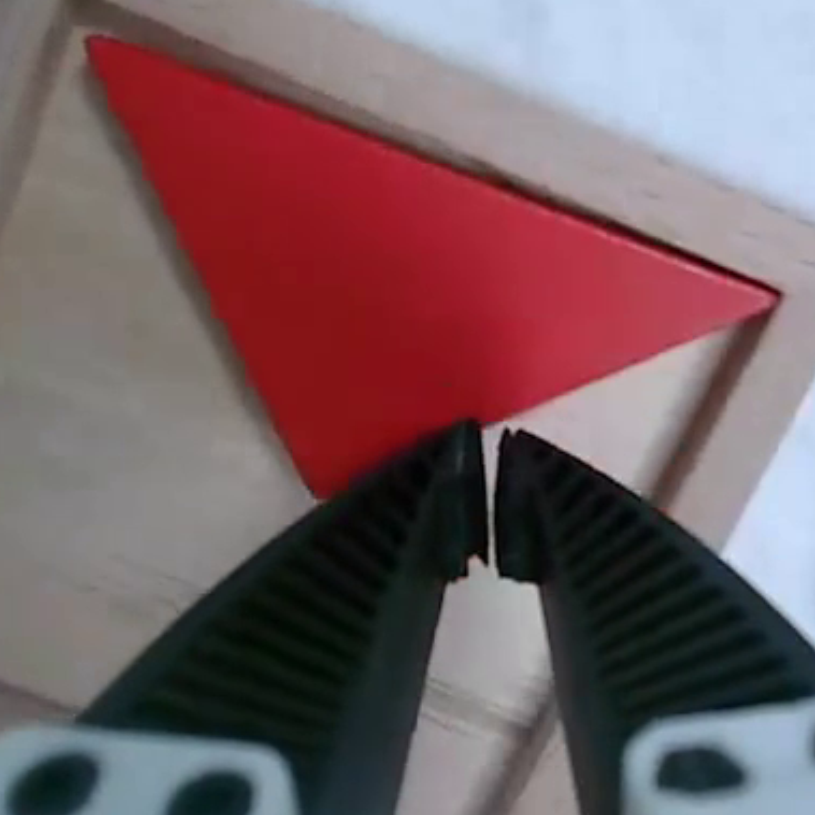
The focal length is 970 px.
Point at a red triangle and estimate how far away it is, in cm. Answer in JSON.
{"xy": [398, 297], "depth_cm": 13.3}
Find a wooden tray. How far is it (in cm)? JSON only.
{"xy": [59, 459], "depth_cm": 14.3}
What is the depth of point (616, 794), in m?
0.08
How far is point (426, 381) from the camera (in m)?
0.14
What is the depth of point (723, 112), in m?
0.13
